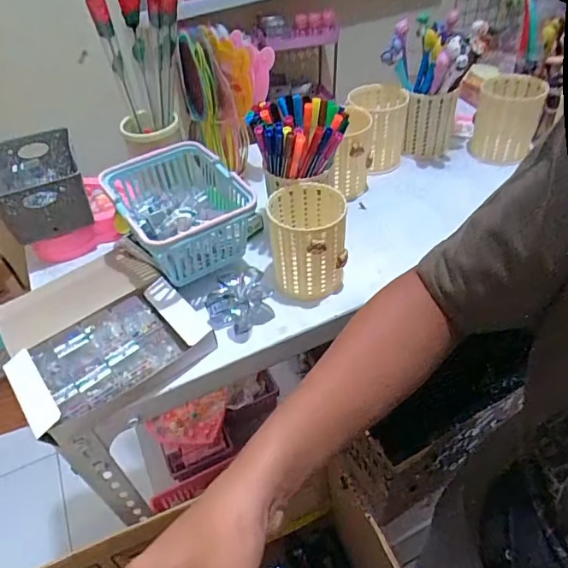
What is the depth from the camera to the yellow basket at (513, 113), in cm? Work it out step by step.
Edge pixels: (517, 74), (499, 165)
Actual size across the view ≈ 13.4 cm
Size in the image = √((517 - 499)² + (165 - 74)²) = 93 px
Focal length ≈ 480 px
Distance = focal length · actual size / size in the image = 480 · 13.4 / 93 = 69.2 cm
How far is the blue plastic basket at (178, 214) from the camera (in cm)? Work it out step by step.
Edge pixels: (151, 152), (229, 264)
Actual size across the view ≈ 15.6 cm
Size in the image = √((229 - 151)² + (264 - 152)²) = 136 px
Distance = focal length · actual size / size in the image = 480 · 15.6 / 136 = 55.1 cm
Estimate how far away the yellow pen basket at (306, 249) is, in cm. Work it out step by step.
Edge pixels: (304, 181), (304, 302)
Actual size across the view ≈ 13.3 cm
Size in the image = 302 - 181 = 121 px
Distance = focal length · actual size / size in the image = 480 · 13.3 / 121 = 52.8 cm
